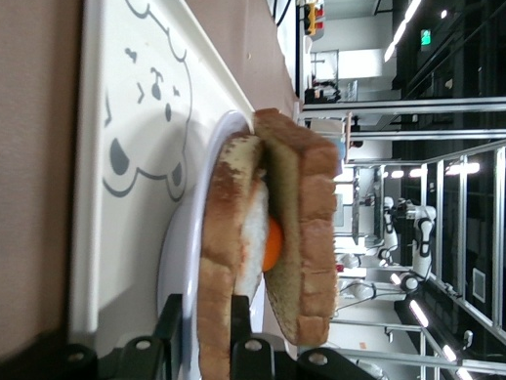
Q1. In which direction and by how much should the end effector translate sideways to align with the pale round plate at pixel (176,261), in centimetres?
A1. 2.0cm left.

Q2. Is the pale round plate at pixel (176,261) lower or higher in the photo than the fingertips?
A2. Higher.

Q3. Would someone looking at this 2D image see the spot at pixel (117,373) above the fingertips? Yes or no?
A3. No.

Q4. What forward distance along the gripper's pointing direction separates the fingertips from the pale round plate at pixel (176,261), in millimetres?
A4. About 43mm.

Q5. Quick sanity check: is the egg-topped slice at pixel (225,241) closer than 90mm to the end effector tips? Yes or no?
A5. Yes.

